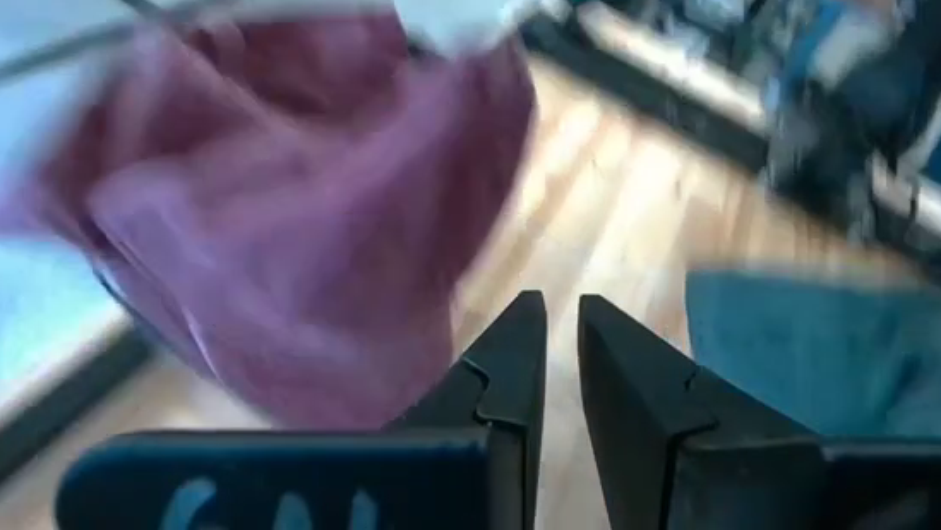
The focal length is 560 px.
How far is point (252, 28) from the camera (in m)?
0.262
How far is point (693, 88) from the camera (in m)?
0.669
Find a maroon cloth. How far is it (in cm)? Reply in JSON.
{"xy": [275, 179], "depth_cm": 21.0}
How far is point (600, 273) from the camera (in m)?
0.435
